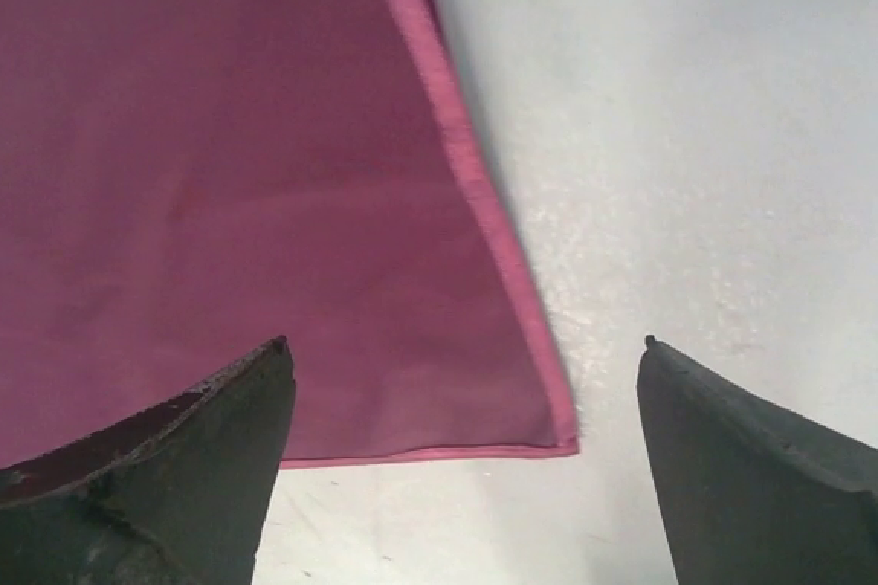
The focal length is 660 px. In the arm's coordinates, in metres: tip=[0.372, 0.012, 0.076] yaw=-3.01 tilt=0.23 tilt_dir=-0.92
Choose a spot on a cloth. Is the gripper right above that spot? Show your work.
Cloth: at (153, 174)
Going straight down, the gripper lands at: (489, 199)
Error right in the image ≈ -0.105 m
Error up in the image ≈ 0.003 m
Image right, in the arm's axes = (cos(yaw), sin(yaw)) = (cos(-3.01), sin(-3.01)) = (-0.991, -0.131)
Image up, in the arm's axes = (-sin(yaw), cos(yaw)) = (0.131, -0.991)
Move = error right · image right + error up · image up = -0.105 · (-0.991, -0.131) + 0.003 · (0.131, -0.991) = (0.104, 0.011) m
Goal = tip + move = (0.372, 0.012) + (0.104, 0.011) = (0.476, 0.023) m
Distance to move = √(0.104² + 0.011²) = 0.105 m
Lined up (within 0.02 m)? 0.105 ≥ 0.02, so no
